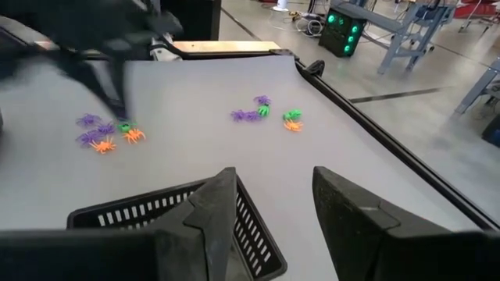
Operator: To crop this photo so the tiny purple plastic spider located at column 238, row 115 stays in but the spiky purple spider located at column 92, row 136 is cut off, which side should I trim from, left or right?
Robot: Left.
Operator: Which direction, right or left as seen in the image, should the orange spider located at column 134, row 133 be nudged to get it closer to the tiny purple plastic spider located at column 238, row 115?
Robot: Right.
